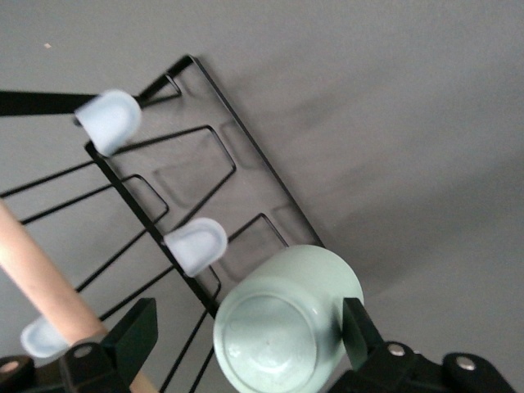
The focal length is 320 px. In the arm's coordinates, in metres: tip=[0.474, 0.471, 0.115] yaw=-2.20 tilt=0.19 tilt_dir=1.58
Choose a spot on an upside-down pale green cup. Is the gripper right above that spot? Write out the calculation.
Upside-down pale green cup: pixel (287, 327)
Where the gripper would land: (243, 313)
Gap right in the picture ≈ 0.024 m
Gap up in the picture ≈ 0.005 m, ignoring height (the point only appears below the landing spot because of the viewpoint)
Picture right, in the arm's axes = (cos(yaw), sin(yaw)) = (cos(-2.20), sin(-2.20)) = (-0.589, -0.808)
Picture up, in the arm's axes = (-sin(yaw), cos(yaw)) = (0.808, -0.589)
Move = gap right * picture right + gap up * picture up = 0.024 * (-0.589, -0.808) + 0.005 * (0.808, -0.589) = (-0.010, -0.022) m
Target = tip + move = (0.474, 0.471) + (-0.010, -0.022) = (0.464, 0.449) m
Distance to move = sqrt((-0.010)^2 + (-0.022)^2) = 0.024 m
Lined up (within 0.02 m)? 0.024 >= 0.02, so no
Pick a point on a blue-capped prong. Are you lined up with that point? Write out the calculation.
Blue-capped prong: pixel (197, 244)
Where the gripper would land: (243, 313)
Gap right in the picture ≈ -0.014 m
Gap up in the picture ≈ 0.045 m
Picture right, in the arm's axes = (cos(yaw), sin(yaw)) = (cos(-2.20), sin(-2.20)) = (-0.589, -0.808)
Picture up, in the arm's axes = (-sin(yaw), cos(yaw)) = (0.808, -0.589)
Move = gap right * picture right + gap up * picture up = -0.014 * (-0.589, -0.808) + 0.045 * (0.808, -0.589) = (0.045, -0.015) m
Target = tip + move = (0.474, 0.471) + (0.045, -0.015) = (0.519, 0.456) m
Distance to move = sqrt(0.045^2 + (-0.015)^2) = 0.047 m
Lined up (within 0.02 m)? 0.047 >= 0.02, so no
